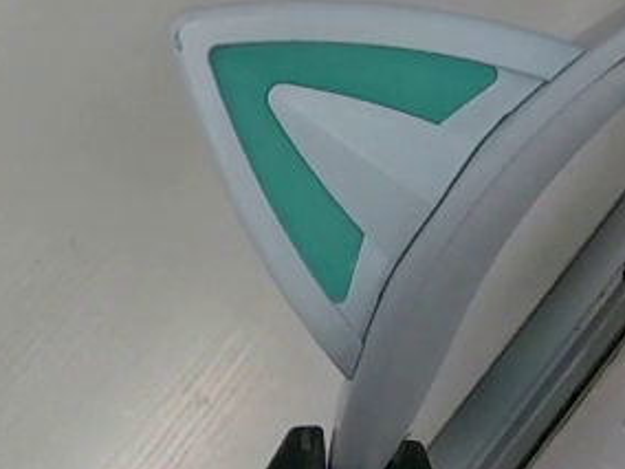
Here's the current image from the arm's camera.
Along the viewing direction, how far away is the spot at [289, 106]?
12 centimetres
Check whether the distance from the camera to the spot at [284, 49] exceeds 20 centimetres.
no
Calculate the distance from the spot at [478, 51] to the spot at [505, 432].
31 centimetres
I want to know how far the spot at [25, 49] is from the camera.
43 centimetres
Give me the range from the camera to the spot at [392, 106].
12 centimetres
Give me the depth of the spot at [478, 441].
39 centimetres
